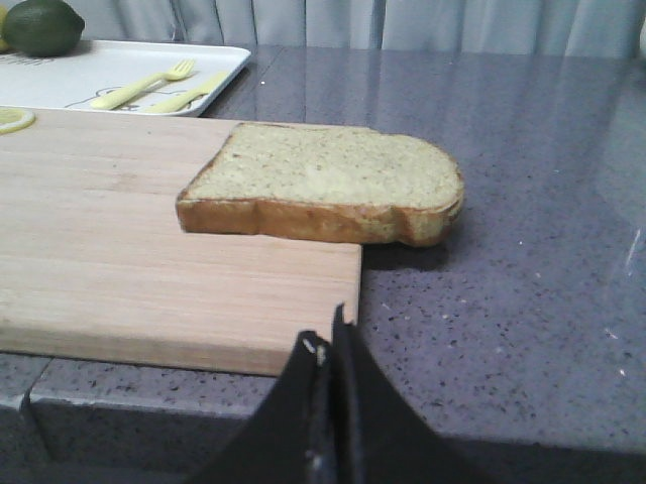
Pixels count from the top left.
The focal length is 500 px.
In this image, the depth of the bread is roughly 10.4 in.
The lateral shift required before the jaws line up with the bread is 0.2 in to the right.
